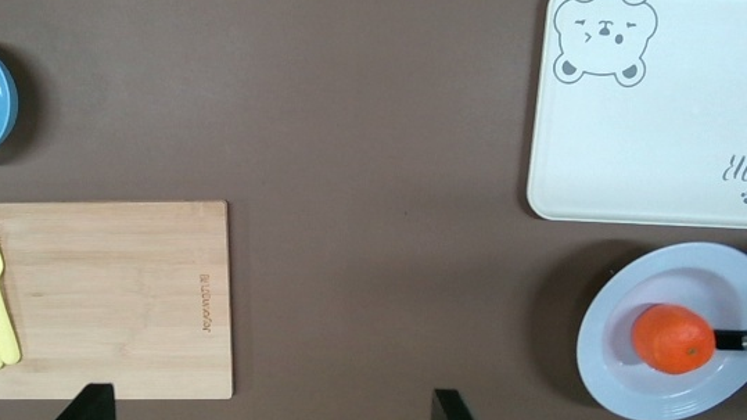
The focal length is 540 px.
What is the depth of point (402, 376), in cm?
65.3
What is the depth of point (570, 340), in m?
0.651
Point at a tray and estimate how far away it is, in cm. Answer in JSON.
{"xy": [640, 139], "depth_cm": 60.9}
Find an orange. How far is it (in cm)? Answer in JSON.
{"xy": [674, 340], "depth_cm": 58.6}
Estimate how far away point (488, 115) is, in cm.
60.6
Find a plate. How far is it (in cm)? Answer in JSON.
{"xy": [699, 275], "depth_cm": 61.9}
